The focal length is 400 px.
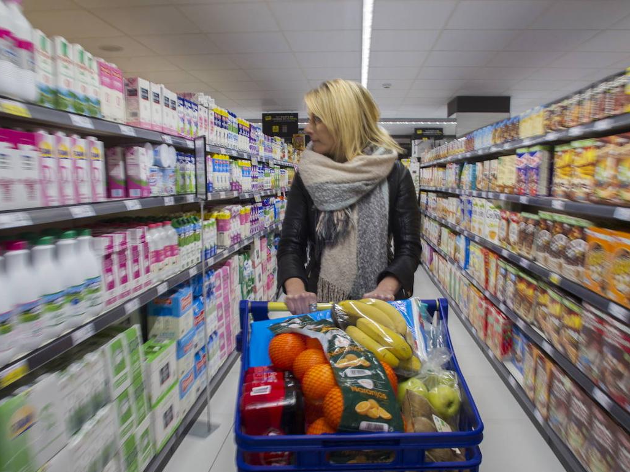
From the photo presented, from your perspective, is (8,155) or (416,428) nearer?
(416,428)

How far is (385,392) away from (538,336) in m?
2.00

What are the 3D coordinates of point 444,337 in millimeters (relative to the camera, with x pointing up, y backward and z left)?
(-273, -1052, -350)

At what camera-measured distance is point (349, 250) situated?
5.49 feet

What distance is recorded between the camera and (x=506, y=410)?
2603 mm

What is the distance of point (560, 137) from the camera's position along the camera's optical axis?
2131 mm

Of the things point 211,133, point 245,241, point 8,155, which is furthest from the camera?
point 245,241

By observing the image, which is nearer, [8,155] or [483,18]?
[8,155]

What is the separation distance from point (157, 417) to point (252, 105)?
9.17 m

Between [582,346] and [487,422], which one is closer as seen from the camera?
[582,346]

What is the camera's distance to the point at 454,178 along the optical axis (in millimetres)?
4508

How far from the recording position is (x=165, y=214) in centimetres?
261

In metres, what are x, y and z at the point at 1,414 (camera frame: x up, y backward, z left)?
(-0.51, -1.18, 0.89)

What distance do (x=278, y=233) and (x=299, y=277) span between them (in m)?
3.74

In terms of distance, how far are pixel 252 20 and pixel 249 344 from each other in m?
4.75

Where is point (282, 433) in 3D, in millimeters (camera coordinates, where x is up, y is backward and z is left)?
(-387, -781, 62)

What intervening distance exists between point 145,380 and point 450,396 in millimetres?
1628

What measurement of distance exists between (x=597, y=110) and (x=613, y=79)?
0.15 m

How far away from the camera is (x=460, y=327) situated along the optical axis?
405 cm

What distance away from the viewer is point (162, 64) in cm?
667

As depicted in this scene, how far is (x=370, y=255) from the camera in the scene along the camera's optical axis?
5.47 feet

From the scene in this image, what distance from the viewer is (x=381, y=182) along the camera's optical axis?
65.0 inches

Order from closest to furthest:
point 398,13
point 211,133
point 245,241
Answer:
point 211,133, point 245,241, point 398,13
